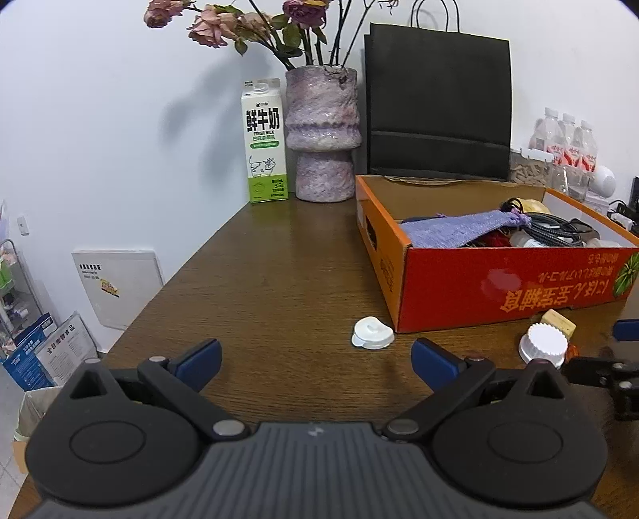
> Would you say the white round cap at column 371, row 334 is narrower than 6.2 cm?
yes
> To end up at the purple knitted cloth at column 449, row 231, does the black paper bag at column 438, row 100 have to move farther from the camera or closer to it?
closer
> Which side of the image should the purple knitted cloth at column 449, row 231 move toward to become horizontally centred?
left
> Going by the picture alone, is the black paper bag at column 438, row 100 up or down from the orange-edged cardboard box at column 433, row 289? One word.
up
> To get the purple knitted cloth at column 449, row 231 to the white round cap at column 371, row 334, which way does it have to go in the frame: down or up?
down
> does moving the black paper bag at column 438, row 100 to the orange-edged cardboard box at column 433, row 289 mean bringing it closer to the camera or farther from the camera?
closer
> which direction in depth does the black paper bag at column 438, row 100 travel to get to the white round cap at column 371, row 334: farther from the camera or closer to it?
closer
